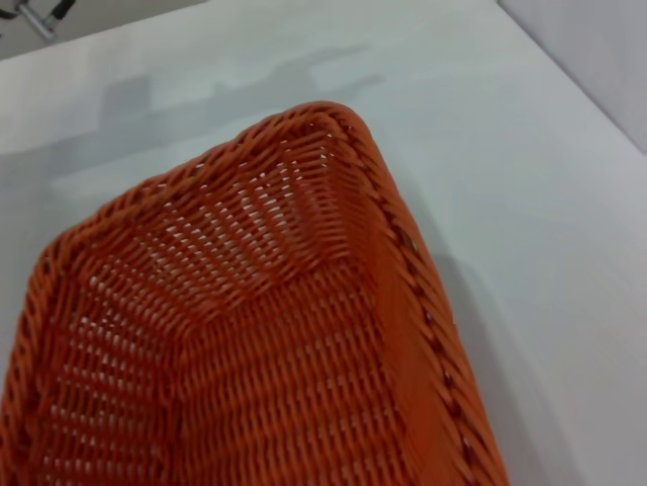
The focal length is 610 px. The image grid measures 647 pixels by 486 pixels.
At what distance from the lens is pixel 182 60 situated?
630mm

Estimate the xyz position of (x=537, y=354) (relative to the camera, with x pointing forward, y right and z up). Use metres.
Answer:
(0.335, 0.112, -0.060)

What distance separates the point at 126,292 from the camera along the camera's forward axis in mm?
354

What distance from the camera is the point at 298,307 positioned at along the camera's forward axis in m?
0.38

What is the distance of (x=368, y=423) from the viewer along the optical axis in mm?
316

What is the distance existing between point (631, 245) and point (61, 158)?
0.46 m

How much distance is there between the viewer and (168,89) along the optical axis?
59.6cm

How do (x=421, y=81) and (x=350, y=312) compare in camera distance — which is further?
(x=421, y=81)

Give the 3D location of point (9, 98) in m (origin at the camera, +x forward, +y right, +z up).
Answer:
(0.638, -0.331, 0.150)

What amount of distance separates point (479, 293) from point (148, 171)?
0.29 metres

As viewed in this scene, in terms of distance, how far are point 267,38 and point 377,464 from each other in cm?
46.5

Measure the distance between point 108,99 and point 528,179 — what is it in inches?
15.96

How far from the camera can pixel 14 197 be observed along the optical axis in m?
0.52

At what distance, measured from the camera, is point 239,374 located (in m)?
0.36

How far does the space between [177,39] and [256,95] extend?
0.530 ft

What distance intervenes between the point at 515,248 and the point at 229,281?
0.594ft

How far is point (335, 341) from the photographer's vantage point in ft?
1.17

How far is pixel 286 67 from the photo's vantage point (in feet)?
1.93

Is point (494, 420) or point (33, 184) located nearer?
point (494, 420)

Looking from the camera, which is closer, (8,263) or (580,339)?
(580,339)

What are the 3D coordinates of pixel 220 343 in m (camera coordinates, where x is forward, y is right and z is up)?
(0.375, -0.067, -0.061)
